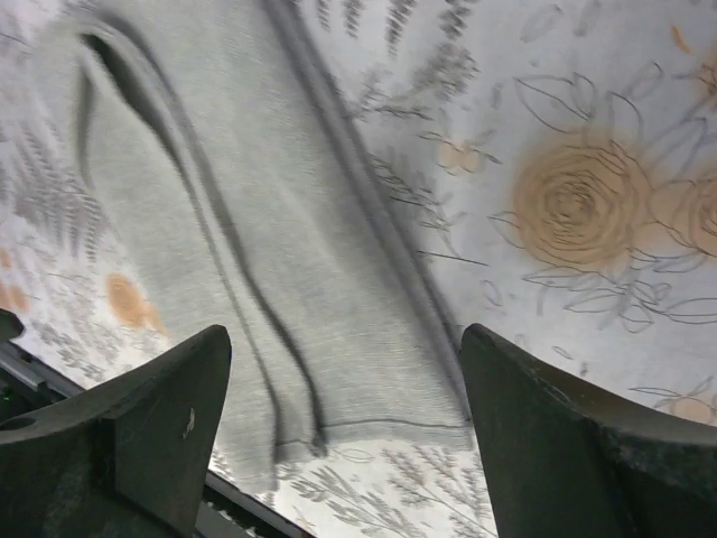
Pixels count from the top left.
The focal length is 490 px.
what depth is the spot at (288, 136) at
Reply in plain English. The z-distance from the camera to the spot at (288, 136) is 21.0 cm.
Given the spot at (98, 44) and the spot at (142, 410), return the one closer to the camera. Reply in plain English. Of the spot at (98, 44) and the spot at (142, 410), the shallower in depth is the spot at (142, 410).
The spot at (57, 118) is how far from the camera? Reply in plain English. In this image, the depth of the spot at (57, 118) is roughly 27.4 cm.
camera to the spot at (291, 235) distance pls
Reply in plain English. The distance between the lens and the spot at (291, 235) is 22.7 cm.
For this image, determine the depth of the spot at (283, 223). Reply in plain English. The distance from the camera to the spot at (283, 223) comes out to 22.7 cm.
Estimate the camera's range to the spot at (579, 333). Reply in plain English. The spot at (579, 333) lies at roughly 17.2 cm from the camera.
distance the spot at (98, 44) and the spot at (283, 223)
Reply in plain English. A straight line from the spot at (98, 44) to the spot at (283, 223) would be 14.0 cm long.
